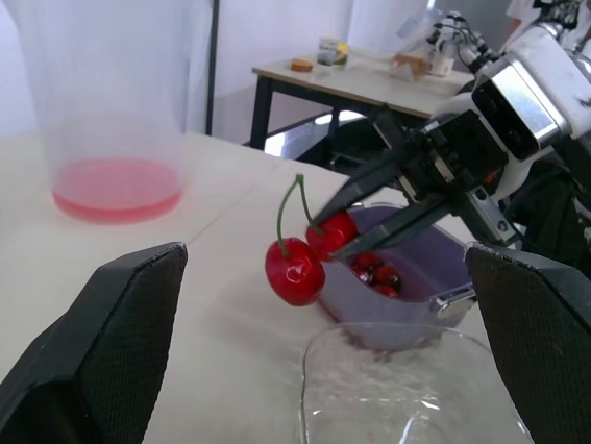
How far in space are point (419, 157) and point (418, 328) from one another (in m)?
0.202

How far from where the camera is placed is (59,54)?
0.397 m

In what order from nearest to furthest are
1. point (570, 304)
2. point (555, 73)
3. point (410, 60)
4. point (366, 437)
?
point (570, 304)
point (555, 73)
point (366, 437)
point (410, 60)

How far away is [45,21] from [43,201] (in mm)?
222

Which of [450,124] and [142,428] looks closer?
[142,428]

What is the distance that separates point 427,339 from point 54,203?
18.16 inches

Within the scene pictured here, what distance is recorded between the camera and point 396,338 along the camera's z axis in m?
0.361

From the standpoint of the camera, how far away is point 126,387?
0.066 m

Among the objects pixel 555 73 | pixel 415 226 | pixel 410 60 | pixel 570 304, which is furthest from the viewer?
pixel 410 60

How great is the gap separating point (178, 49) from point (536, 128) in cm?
40.5

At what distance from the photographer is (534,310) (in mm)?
74

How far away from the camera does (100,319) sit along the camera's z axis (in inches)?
2.42

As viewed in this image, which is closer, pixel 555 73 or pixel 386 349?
pixel 555 73

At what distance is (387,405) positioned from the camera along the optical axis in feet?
1.059

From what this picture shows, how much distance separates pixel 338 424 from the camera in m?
0.301

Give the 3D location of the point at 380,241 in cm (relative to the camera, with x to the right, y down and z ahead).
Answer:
(4.9, 1.2, 23.7)

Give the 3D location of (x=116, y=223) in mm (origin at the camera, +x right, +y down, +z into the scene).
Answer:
(-216, 3, 487)

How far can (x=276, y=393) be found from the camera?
0.311 metres

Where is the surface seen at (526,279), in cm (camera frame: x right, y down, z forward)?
(4.3, 1.1, 7.6)

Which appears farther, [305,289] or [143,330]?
[305,289]

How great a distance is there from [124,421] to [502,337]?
7.4 centimetres

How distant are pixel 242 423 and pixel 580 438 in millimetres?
262

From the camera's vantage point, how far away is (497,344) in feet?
0.285
